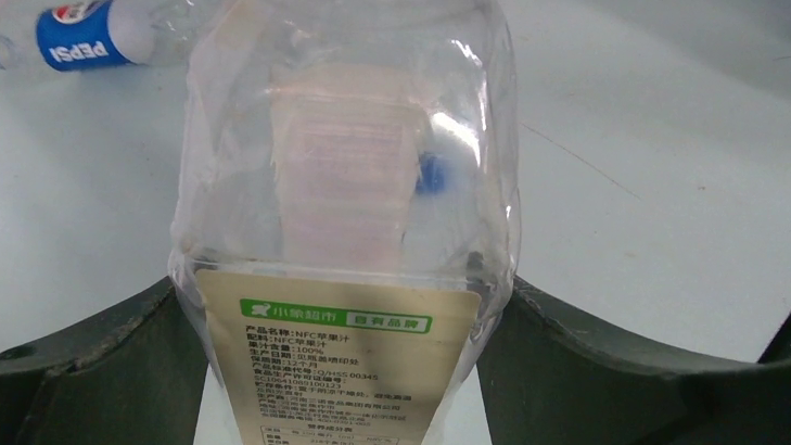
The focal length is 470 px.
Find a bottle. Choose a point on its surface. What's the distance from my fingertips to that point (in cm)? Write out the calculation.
Where the fingertips would meet: at (346, 262), depth ≈ 14.9 cm
Bottle: at (135, 27), depth ≈ 38.6 cm
Forward = object depth - fingertip depth = 38.6 - 14.9 = 23.7 cm
Right of the fingertips ≈ -18.0 cm
Down from the fingertips ≈ -16.7 cm
Distance = √(forward² + right² + down²) = √(23.7² + (-18.0)² + (-16.7)²) = 34.1 cm
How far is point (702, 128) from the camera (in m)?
0.309
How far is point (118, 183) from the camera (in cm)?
37.9
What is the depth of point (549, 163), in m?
0.319
